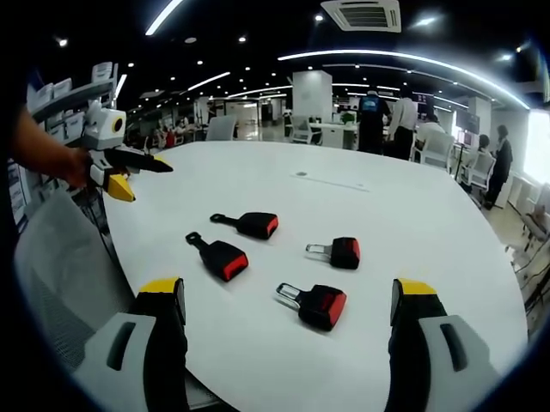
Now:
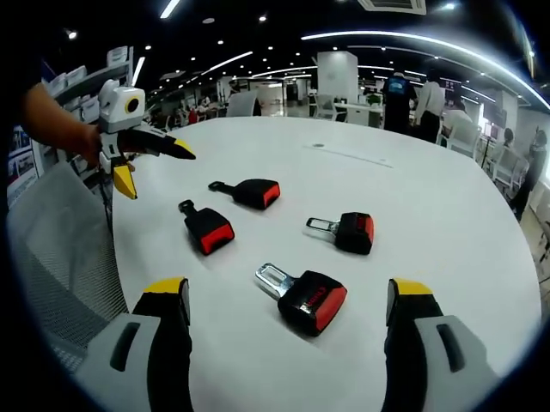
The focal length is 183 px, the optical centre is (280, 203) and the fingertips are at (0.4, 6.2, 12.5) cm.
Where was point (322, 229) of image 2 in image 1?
[319, 252]
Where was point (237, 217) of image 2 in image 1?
[245, 247]
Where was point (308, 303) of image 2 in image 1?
[321, 307]
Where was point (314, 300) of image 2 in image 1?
[325, 305]
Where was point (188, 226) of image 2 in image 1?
[204, 257]
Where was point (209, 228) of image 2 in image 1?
[227, 259]
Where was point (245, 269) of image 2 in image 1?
[263, 290]
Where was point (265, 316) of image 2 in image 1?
[288, 323]
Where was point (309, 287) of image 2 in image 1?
[320, 296]
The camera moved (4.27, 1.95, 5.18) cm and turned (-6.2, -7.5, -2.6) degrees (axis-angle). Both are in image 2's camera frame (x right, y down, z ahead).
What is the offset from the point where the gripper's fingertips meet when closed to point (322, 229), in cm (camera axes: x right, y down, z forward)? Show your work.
In image 1: (319, 252)
Lens distortion: small
Corrected for the turn = (319, 252) rotated by (6.2, 7.5, 2.6) degrees = (342, 235)
Shift in x = 342 − 322 = 20 px
Pixels from centre = 342 − 280 = 62 px
Depth = (focal length × move right − pixels from centre × move ahead) / shift = (183 × 4.27 − 62 × 5.18) / 20 = (781.41 − 321.16) / 20 = 460.25 / 20 = 23.0 cm
Right of the camera ≈ 5.5 cm
Down from the camera ≈ 3.4 cm
Offset = (right, down, depth) − fingertips = (5.5, 3.4, 23.0) − (0.4, 6.2, 12.5) = (5.1, -2.8, 10.5) cm
Is that point where the fingertips would close? no
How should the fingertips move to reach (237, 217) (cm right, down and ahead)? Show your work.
In image 1: (245, 247)
Lens distortion: small
Corrected for the turn = (245, 247) rotated by (6.2, 7.5, 2.6) degrees = (268, 225)
Shift in x = 268 − 237 = 31 px
Pixels from centre = 268 − 280 = -12 px
Depth = (focal length × move right − pixels from centre × move ahead) / shift = (183 × 4.27 − (-12) × 5.18) / 31 = (781.41 − (-62.16)) / 31 = 843.57 / 31 = 27.2 cm
Right of the camera ≈ -6.5 cm
Down from the camera ≈ 2.2 cm
Offset = (right, down, depth) − fingertips = (-6.5, 2.2, 27.2) − (0.4, 6.2, 12.5) = (-6.9, -4.0, 14.7) cm
Is that point where the fingertips would close? no
